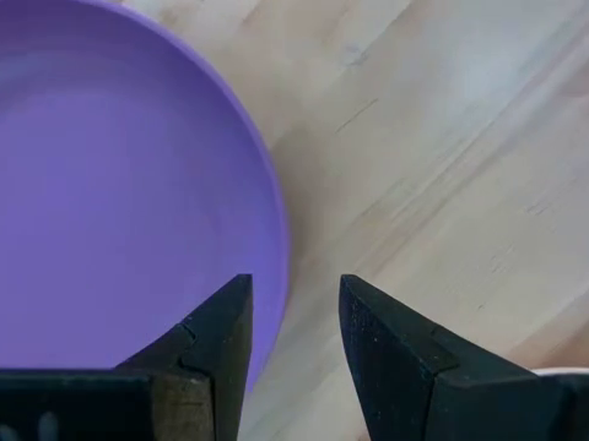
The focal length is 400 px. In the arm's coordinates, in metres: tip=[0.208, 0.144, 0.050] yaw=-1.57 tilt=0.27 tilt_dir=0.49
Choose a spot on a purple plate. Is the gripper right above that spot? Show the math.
Purple plate: pixel (54, 184)
Spot straight below the gripper: (308, 251)
Offset right in the picture ≈ -0.113 m
Offset up in the picture ≈ 0.030 m
Picture right, in the arm's axes = (cos(yaw), sin(yaw)) = (cos(-1.57), sin(-1.57)) = (0.001, -1.000)
Picture up, in the arm's axes = (-sin(yaw), cos(yaw)) = (1.000, 0.001)
Move = offset right × picture right + offset up × picture up = -0.113 × (0.001, -1.000) + 0.030 × (1.000, 0.001) = (0.030, 0.113) m
New position = tip + move = (0.208, 0.144) + (0.030, 0.113) = (0.238, 0.257) m
Distance to move = √(0.030² + 0.113²) = 0.117 m
Lined up (within 0.02 m)? 0.117 ≥ 0.02, so no
